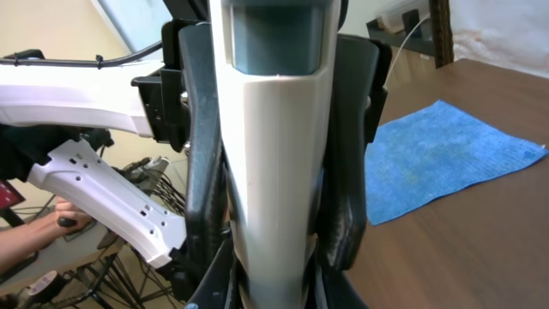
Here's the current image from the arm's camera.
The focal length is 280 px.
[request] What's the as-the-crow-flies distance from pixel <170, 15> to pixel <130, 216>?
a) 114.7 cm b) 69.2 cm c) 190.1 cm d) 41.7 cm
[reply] a
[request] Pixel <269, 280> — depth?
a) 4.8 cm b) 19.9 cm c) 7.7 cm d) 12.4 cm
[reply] c
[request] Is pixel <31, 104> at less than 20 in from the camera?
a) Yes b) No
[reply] a
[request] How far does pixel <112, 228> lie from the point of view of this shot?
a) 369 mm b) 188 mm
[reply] a
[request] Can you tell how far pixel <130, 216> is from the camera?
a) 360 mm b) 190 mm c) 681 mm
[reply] a
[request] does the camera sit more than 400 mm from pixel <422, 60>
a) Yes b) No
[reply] a
